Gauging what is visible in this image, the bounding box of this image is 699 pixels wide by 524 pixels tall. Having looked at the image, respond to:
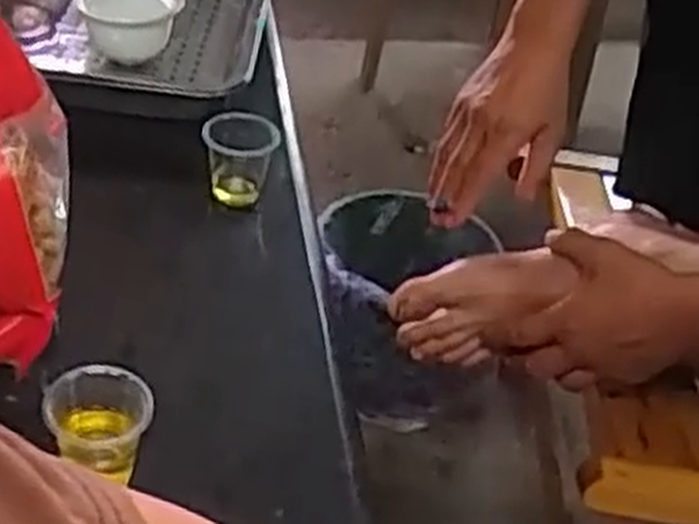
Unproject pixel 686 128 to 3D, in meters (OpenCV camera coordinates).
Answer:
(0.339, -0.137, 1.151)

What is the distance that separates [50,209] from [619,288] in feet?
1.441

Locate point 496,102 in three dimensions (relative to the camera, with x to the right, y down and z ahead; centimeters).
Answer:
(12.1, -13.4, 92.4)

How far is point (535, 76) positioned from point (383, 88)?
1.062 meters

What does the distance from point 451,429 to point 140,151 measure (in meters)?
0.651

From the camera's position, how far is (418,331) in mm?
914

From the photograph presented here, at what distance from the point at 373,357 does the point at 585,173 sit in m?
0.305

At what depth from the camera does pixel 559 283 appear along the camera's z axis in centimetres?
86.3

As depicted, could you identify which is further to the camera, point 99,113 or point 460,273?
point 460,273

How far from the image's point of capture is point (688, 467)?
0.902 m

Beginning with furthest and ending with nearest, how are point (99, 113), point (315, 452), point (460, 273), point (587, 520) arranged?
point (587, 520) > point (460, 273) > point (99, 113) > point (315, 452)

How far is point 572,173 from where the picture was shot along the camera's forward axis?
1166 millimetres

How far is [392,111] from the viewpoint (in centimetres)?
184.9

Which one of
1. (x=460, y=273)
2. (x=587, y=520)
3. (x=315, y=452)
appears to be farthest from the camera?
(x=587, y=520)

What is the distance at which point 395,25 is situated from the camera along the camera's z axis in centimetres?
208.1

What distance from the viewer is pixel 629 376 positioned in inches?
33.22

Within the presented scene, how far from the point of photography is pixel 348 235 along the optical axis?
134.4 centimetres

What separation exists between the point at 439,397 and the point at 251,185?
1.927 ft

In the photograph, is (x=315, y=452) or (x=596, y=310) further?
(x=596, y=310)

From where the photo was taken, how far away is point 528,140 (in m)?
0.920

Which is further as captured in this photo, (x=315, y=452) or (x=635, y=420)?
(x=635, y=420)

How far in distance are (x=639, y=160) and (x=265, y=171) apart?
1.912 feet

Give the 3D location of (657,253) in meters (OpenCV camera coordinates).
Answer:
(0.226, -0.008, 0.844)
